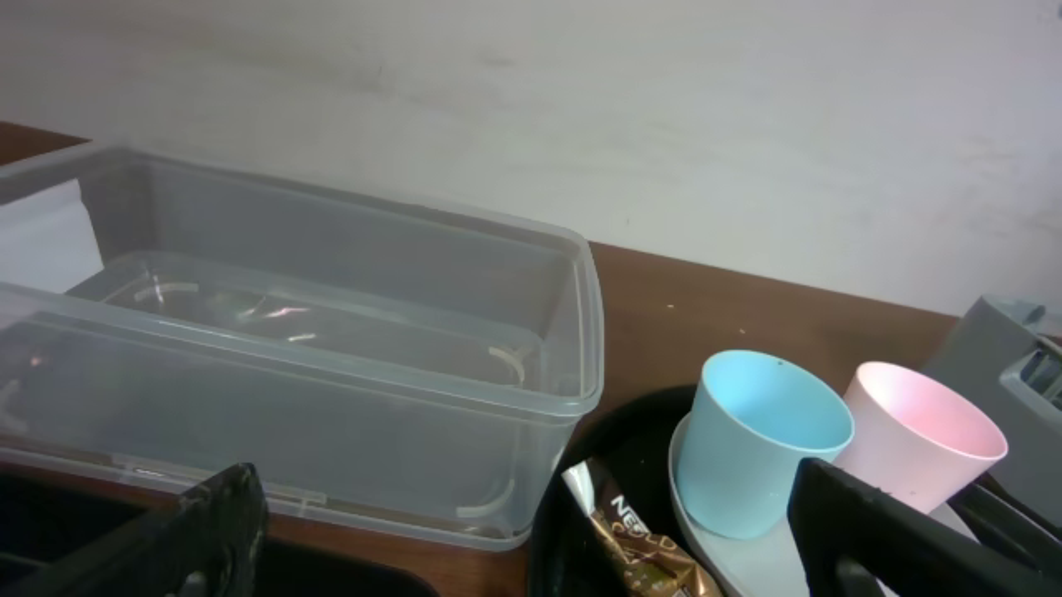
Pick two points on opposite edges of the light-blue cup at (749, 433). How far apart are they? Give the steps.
Actual size ≈ 10.2 cm
Opposite edges: (684, 506), (806, 370)
Size in pixels = sqrt((806 - 684)^2 + (506 - 370)^2) = 183 px
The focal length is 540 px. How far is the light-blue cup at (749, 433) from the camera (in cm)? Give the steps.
Distance from the camera = focal length * actual size / size in pixels = 540 * 10.2 / 183 = 30.1 cm
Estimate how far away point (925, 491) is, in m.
0.290
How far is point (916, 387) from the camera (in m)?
0.329
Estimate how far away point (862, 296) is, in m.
0.670
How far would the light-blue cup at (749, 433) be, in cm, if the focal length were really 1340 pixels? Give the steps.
Distance from the camera = focal length * actual size / size in pixels = 1340 * 10.2 / 183 = 74.7 cm
